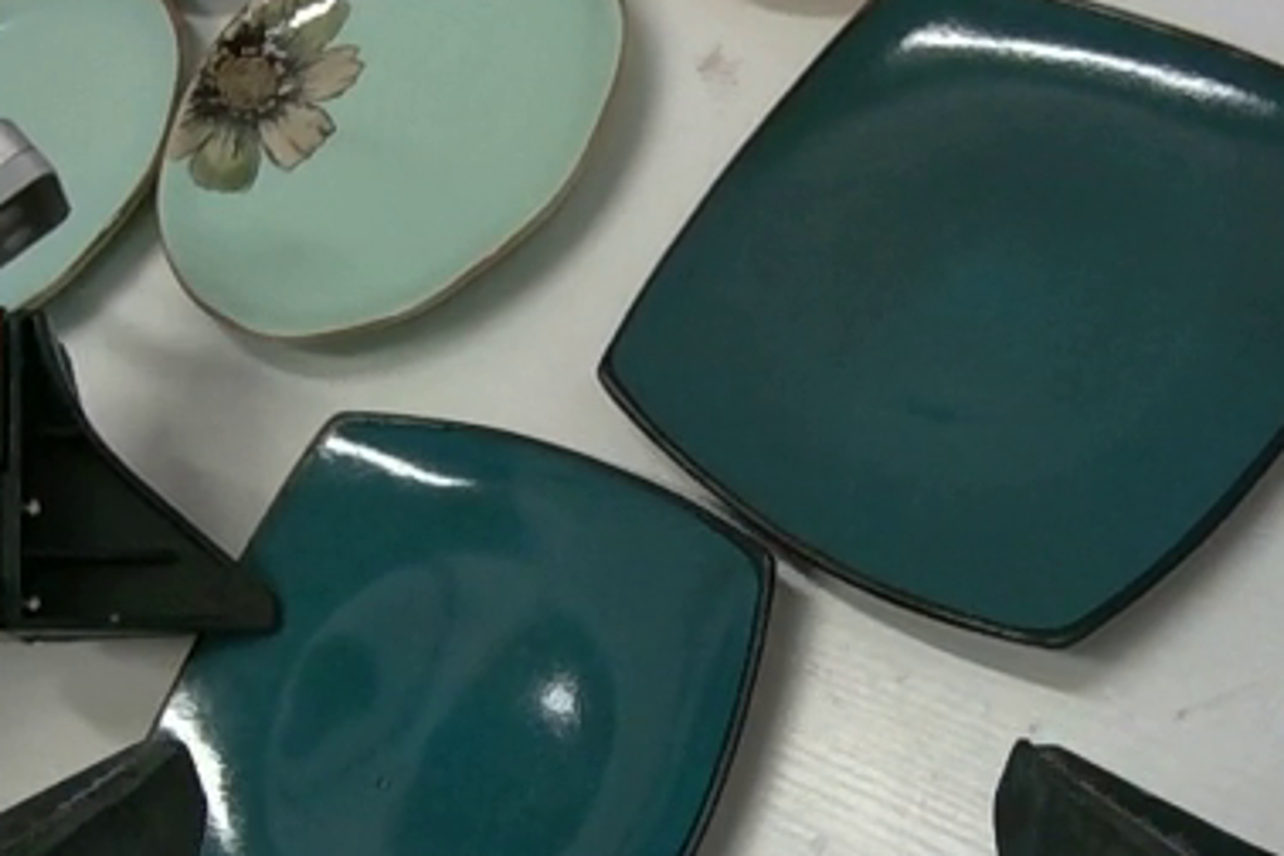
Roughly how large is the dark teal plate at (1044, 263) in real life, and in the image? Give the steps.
Real span ≈ 18.5 cm
Edges: (829, 572), (1187, 35)
Span in pixels = √((1187 − 829)² + (572 − 35)²) = 645 px
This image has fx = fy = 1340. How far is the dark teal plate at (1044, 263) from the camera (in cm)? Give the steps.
Depth = focal length × real span / span in pixels = 1340 × 18.5 / 645 = 38.4 cm
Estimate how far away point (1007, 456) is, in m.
0.355
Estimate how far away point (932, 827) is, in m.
0.343
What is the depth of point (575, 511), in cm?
39.6
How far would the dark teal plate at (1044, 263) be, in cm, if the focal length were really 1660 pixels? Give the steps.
Depth = focal length × real span / span in pixels = 1660 × 18.5 / 645 = 47.6 cm
